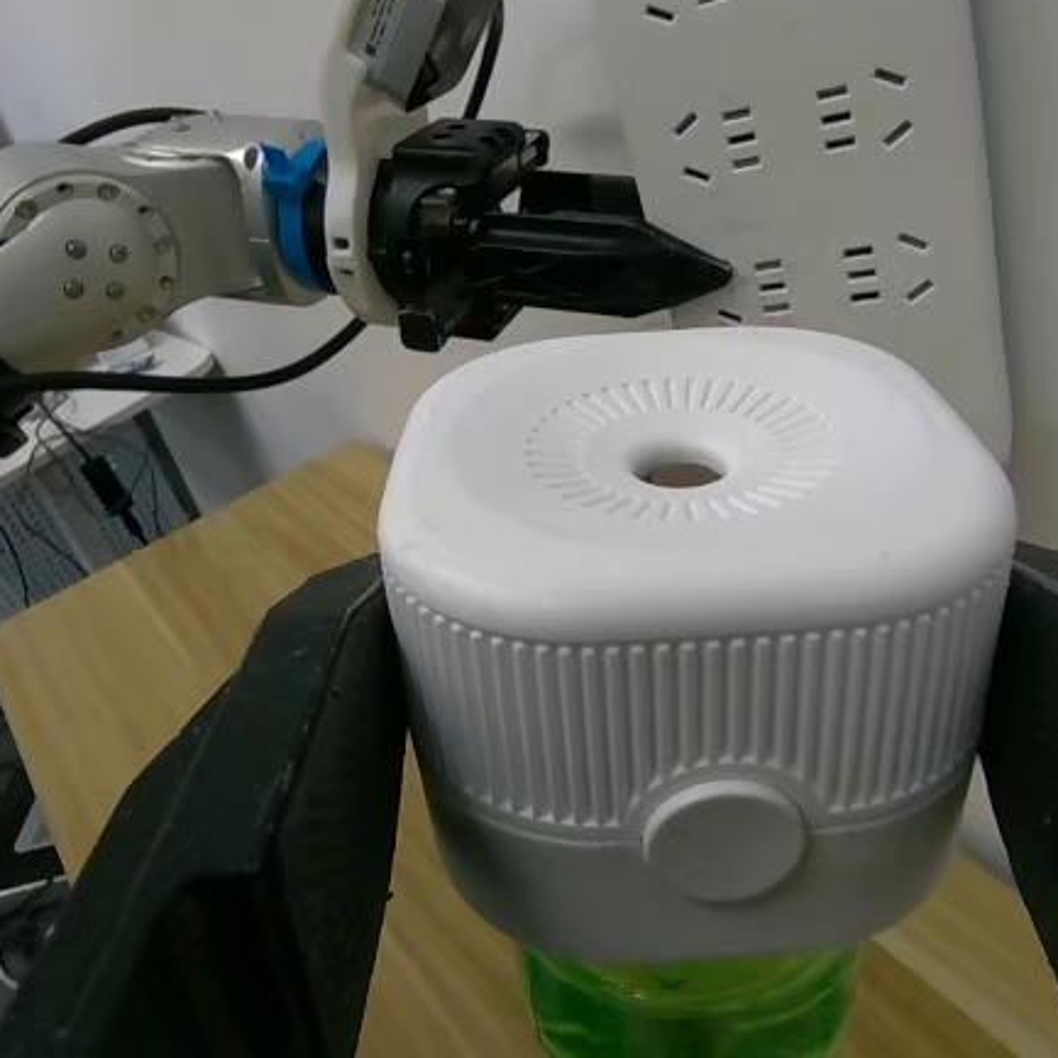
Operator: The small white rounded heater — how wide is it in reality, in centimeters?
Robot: 4.7 centimetres
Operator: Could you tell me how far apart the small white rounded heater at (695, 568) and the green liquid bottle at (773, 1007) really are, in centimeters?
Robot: 4.9 centimetres
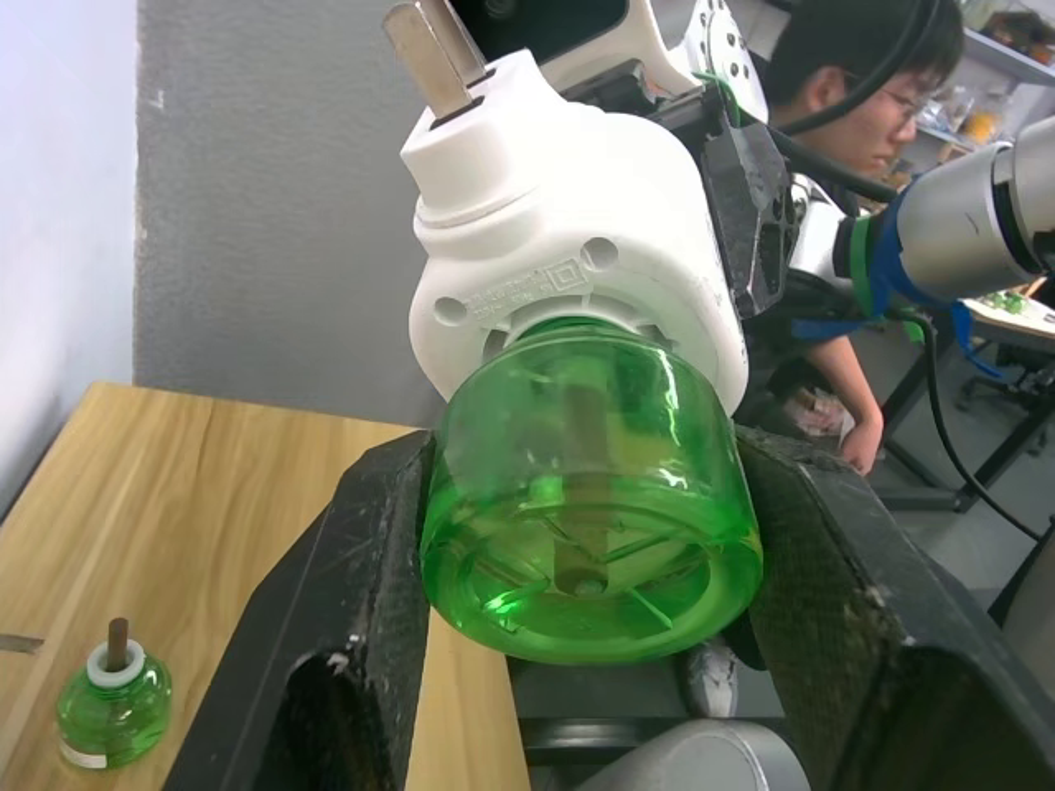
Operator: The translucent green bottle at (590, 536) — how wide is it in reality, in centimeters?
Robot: 3.9 centimetres
